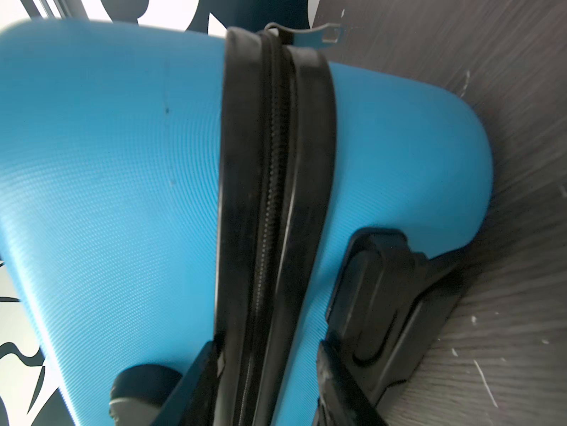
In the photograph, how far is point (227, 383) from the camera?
98mm

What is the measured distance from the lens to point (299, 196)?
7.3 centimetres

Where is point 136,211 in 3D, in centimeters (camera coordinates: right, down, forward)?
(-4.6, 0.0, 7.1)

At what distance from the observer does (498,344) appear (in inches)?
4.28

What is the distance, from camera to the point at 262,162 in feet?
0.23

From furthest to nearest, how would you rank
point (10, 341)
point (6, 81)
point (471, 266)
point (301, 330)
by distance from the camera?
1. point (10, 341)
2. point (471, 266)
3. point (301, 330)
4. point (6, 81)

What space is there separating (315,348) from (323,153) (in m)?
0.08

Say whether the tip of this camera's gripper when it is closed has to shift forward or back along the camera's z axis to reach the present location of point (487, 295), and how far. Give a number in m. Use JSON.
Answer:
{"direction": "forward", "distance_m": 0.020}

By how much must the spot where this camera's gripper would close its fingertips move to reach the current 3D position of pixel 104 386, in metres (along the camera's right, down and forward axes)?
(-0.068, 0.017, 0.001)

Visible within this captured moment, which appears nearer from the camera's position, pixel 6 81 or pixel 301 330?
pixel 6 81

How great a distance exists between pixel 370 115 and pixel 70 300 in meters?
0.12

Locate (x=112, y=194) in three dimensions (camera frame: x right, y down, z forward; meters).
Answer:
(-0.051, -0.005, 0.069)

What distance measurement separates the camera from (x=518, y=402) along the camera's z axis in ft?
0.33

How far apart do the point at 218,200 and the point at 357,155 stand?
4.7 cm

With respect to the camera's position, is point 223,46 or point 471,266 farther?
point 471,266

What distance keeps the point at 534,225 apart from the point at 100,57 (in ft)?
0.53

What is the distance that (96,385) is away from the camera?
3.70 inches

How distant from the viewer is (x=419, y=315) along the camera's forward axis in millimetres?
110

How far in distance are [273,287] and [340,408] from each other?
0.04 m

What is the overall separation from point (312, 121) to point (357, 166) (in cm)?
2.1

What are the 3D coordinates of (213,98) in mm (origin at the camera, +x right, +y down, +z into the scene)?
(-21, -32, 70)

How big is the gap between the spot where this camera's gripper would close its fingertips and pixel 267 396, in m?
0.03

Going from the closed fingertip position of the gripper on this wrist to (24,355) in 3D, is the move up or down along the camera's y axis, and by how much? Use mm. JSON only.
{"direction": "down", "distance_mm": 263}

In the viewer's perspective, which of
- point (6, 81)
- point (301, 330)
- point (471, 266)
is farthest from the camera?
point (471, 266)

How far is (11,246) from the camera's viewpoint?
69mm

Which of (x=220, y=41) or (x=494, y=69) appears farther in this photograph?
(x=494, y=69)

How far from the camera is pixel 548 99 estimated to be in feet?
0.32
